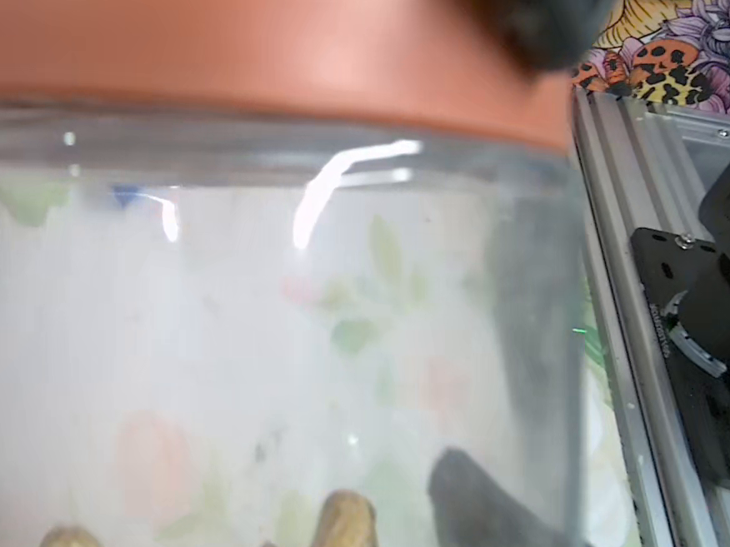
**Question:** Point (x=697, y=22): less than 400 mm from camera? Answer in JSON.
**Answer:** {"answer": false}

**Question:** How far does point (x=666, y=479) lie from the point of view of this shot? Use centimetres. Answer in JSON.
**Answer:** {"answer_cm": 42.5}

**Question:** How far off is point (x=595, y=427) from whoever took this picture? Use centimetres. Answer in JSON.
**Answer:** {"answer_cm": 42.3}

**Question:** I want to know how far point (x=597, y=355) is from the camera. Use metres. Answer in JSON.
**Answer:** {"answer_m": 0.467}

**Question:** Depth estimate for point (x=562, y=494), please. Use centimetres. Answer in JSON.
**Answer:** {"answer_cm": 8.3}

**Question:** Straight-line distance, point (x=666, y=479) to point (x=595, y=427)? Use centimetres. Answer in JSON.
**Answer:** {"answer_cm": 4.5}

